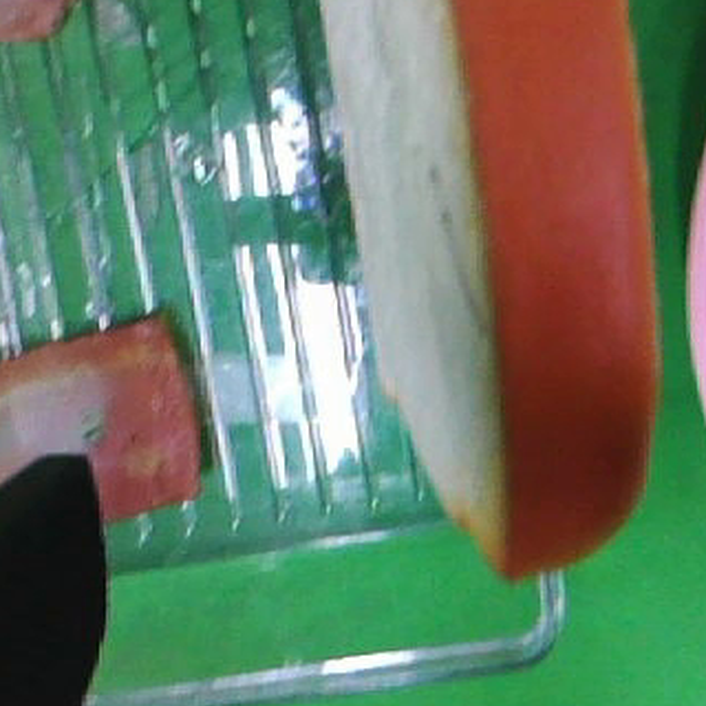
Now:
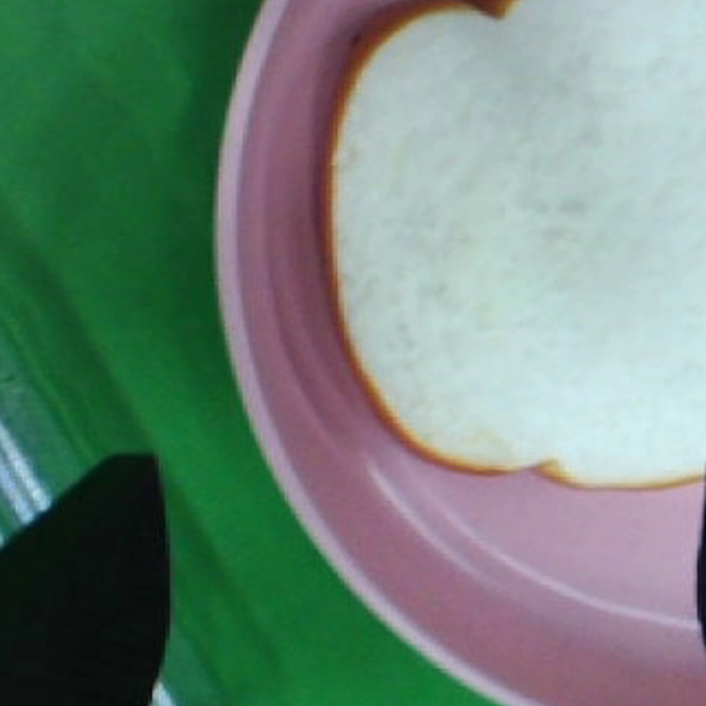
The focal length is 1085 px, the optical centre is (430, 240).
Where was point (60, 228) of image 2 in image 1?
hidden
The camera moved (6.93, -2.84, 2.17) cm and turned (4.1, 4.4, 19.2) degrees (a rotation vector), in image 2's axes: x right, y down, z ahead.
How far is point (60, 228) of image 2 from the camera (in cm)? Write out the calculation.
In image 1: hidden, so can't triangulate
Depth ≈ 22.1 cm
